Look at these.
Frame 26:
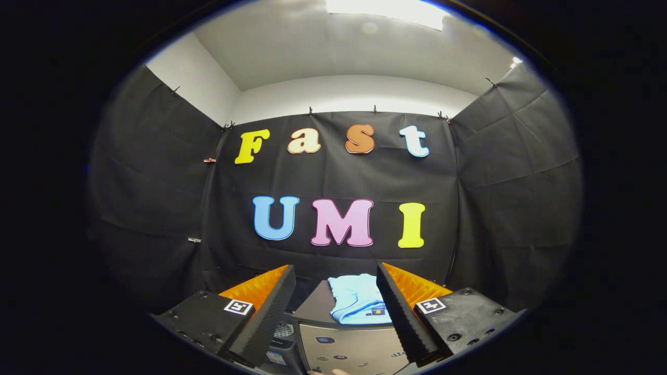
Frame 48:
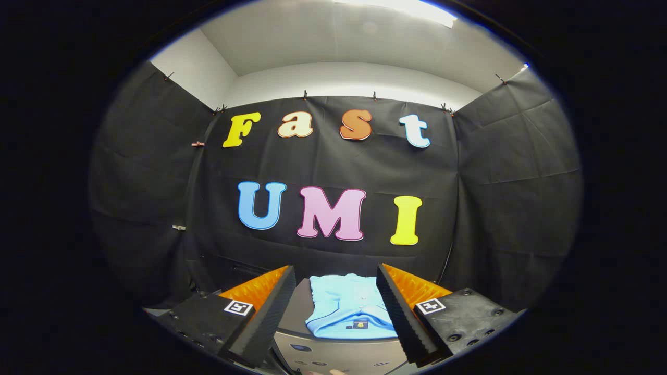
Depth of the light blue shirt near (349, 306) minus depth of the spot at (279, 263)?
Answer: -54.6 cm
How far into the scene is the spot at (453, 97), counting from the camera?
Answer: 114.1 cm
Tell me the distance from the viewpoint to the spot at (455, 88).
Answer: 120.4 cm
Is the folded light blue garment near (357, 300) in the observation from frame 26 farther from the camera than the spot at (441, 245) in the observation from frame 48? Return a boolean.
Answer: false
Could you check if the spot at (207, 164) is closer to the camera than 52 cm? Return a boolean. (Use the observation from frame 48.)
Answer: false
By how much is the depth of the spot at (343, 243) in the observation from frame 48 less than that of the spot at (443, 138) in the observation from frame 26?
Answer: 18.3 cm
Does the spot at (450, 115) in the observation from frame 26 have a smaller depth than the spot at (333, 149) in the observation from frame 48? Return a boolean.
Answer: false
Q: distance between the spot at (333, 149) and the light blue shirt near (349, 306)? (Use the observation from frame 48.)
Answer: 87.3 cm
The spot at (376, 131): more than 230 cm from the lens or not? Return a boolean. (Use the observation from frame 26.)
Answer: false
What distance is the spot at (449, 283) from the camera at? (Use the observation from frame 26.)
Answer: 78.0 cm
